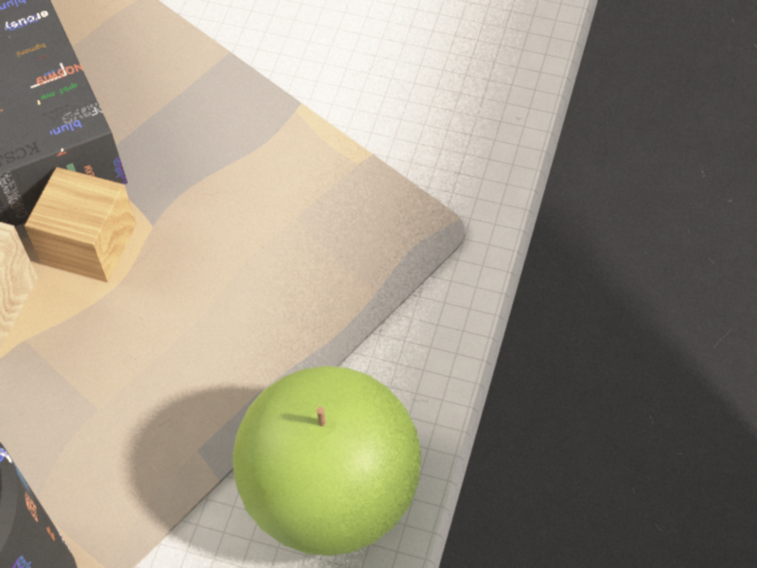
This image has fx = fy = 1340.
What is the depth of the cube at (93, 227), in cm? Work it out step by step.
Actual size ≈ 4.1 cm
Edges: (33, 210), (129, 237)
Apparent size = √((129 − 33)² + (237 − 210)²) = 100 px
Depth = focal length × actual size ÷ apparent size = 1340 × 4.1 ÷ 100 = 54.9 cm
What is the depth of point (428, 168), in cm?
57.4
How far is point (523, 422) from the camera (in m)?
1.240
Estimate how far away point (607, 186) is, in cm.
137.3
